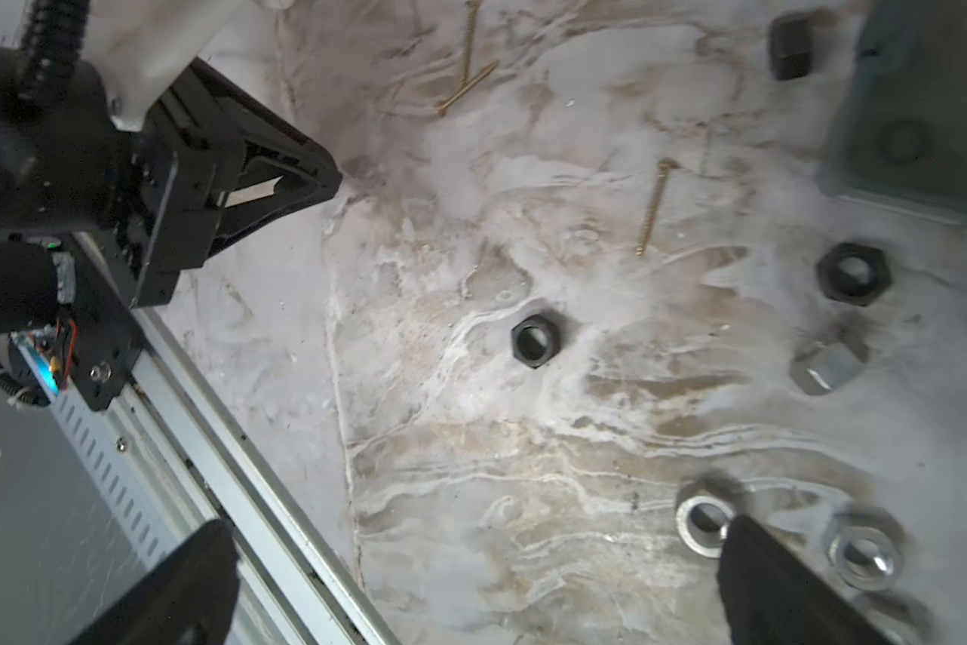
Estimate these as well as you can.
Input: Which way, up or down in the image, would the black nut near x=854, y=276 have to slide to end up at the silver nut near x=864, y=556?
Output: Down.
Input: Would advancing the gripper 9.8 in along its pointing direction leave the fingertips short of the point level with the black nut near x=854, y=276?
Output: No.
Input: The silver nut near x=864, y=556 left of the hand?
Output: No.
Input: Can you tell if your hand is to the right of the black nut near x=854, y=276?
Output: No.
